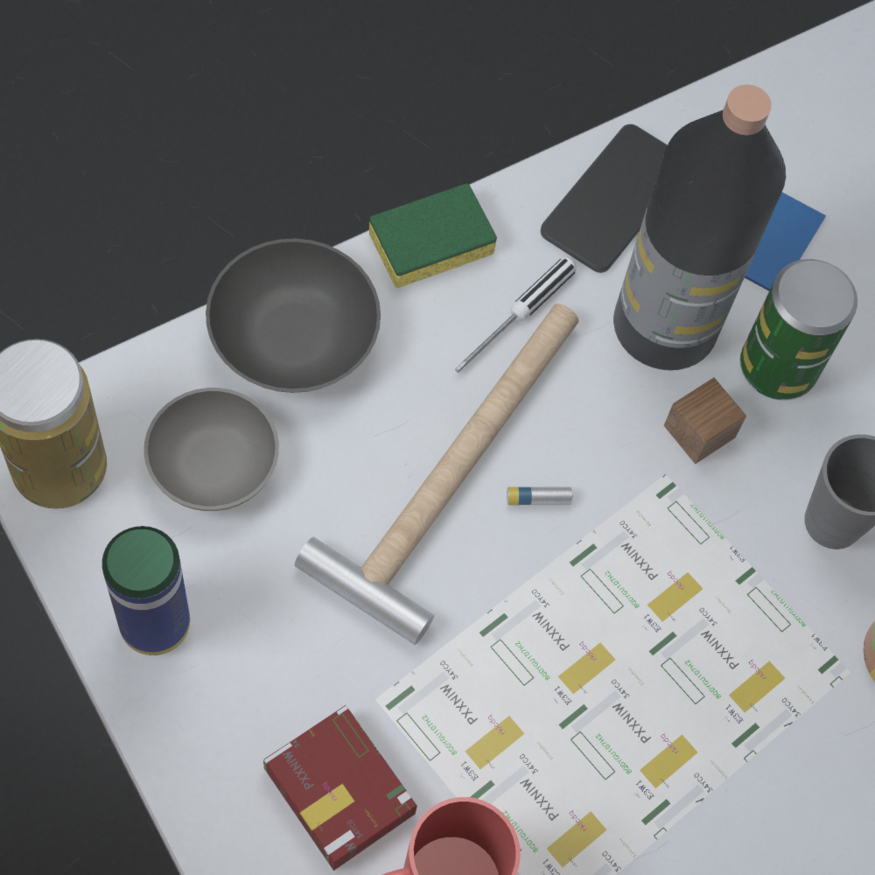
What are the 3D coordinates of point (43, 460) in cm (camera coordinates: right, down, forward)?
(-28.5, 1.7, 130.7)

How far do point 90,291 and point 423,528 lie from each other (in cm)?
94.5

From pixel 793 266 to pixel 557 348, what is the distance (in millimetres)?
200

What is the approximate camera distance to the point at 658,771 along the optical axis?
1.339 metres

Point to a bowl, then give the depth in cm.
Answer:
(211, 449), 142.0 cm

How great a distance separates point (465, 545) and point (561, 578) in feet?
0.256

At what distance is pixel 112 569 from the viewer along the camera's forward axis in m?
1.236

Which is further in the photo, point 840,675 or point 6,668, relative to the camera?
point 6,668

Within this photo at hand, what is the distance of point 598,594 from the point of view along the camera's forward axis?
1.395 m

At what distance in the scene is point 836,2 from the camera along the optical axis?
96.96 inches

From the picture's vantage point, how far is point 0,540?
205.9 centimetres

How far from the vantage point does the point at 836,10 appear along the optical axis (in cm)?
245.6

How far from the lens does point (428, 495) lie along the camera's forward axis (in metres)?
1.393

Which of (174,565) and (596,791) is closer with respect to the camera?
(174,565)

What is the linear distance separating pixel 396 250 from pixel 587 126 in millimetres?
933

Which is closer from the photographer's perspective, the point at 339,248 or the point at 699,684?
the point at 699,684

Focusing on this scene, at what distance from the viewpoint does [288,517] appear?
140.5 centimetres

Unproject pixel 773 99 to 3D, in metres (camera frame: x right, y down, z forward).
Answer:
(0.297, -0.299, 1.602)
